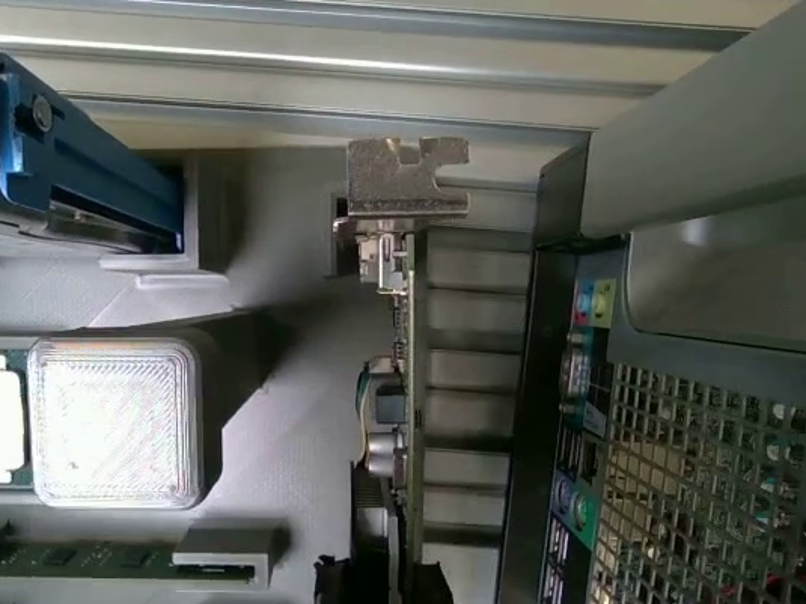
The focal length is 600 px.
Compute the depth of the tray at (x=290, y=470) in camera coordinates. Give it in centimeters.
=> Somewhere near 23.7 centimeters.
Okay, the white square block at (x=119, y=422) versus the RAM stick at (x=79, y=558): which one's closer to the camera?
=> That's the white square block.
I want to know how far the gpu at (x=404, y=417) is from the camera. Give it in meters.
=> It's roughly 0.132 meters from the lens.
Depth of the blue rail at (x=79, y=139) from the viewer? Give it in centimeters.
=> I'd estimate 11.6 centimeters.
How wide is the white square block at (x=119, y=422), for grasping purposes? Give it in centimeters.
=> About 2.7 centimeters.
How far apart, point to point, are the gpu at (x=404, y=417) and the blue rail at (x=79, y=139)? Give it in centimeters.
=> Somewhere around 8.8 centimeters.
